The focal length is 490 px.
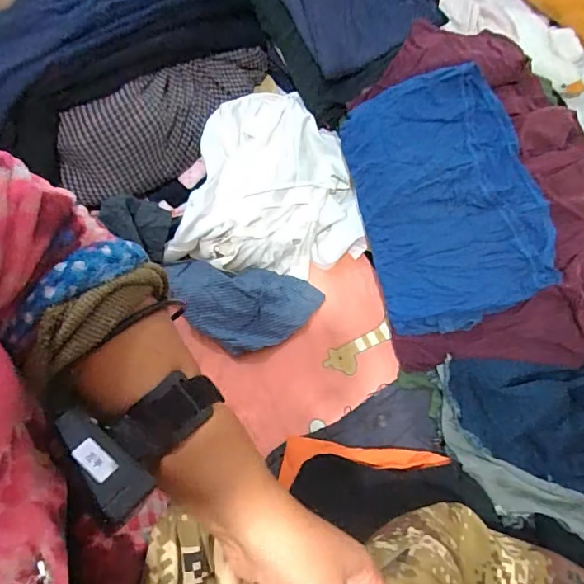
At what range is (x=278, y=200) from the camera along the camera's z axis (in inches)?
39.01

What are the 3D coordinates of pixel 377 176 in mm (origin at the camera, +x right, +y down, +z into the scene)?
(161, -217, 928)

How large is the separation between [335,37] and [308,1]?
0.10 m

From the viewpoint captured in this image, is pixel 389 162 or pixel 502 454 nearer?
pixel 502 454

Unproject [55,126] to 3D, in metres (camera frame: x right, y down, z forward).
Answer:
(-0.465, -0.325, 0.969)

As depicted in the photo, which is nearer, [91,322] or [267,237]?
[91,322]

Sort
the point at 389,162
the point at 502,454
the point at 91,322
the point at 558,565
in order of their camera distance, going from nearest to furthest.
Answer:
the point at 91,322 → the point at 558,565 → the point at 502,454 → the point at 389,162

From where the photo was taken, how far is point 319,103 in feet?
3.57

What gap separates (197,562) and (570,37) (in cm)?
147.7

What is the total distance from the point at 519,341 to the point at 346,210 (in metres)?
0.43

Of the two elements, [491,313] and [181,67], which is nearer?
[491,313]

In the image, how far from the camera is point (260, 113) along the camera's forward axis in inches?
41.73

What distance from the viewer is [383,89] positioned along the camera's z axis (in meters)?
0.92

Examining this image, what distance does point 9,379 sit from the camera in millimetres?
263

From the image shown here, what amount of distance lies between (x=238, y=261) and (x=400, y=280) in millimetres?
332

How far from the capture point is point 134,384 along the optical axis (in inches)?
11.81

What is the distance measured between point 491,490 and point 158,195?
2.792 ft

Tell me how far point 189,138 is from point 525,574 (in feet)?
3.08

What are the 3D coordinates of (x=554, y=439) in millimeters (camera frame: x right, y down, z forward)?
(419, 235, 786)

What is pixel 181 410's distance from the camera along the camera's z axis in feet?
0.96

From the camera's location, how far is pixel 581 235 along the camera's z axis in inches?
32.06

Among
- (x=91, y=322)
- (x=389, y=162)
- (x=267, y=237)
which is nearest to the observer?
(x=91, y=322)

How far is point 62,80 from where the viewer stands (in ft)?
3.04
